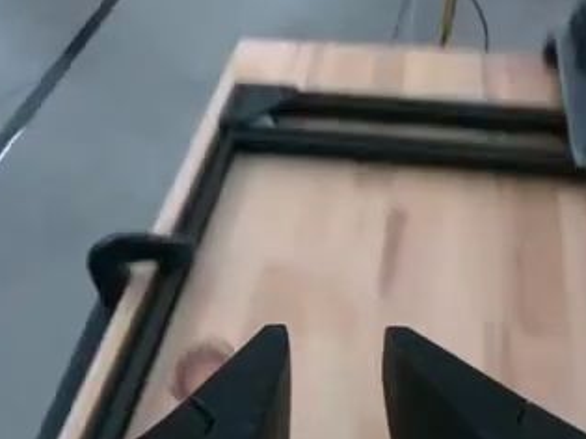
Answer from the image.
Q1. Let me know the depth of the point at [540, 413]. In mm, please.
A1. 71

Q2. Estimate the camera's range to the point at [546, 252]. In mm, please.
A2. 446

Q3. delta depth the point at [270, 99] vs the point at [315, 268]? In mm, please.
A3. 109

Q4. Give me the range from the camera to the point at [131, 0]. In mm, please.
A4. 2440

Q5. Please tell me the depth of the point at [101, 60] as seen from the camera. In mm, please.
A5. 2166

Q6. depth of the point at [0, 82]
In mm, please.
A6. 2102

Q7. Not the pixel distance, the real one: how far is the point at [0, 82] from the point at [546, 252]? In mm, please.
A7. 2111

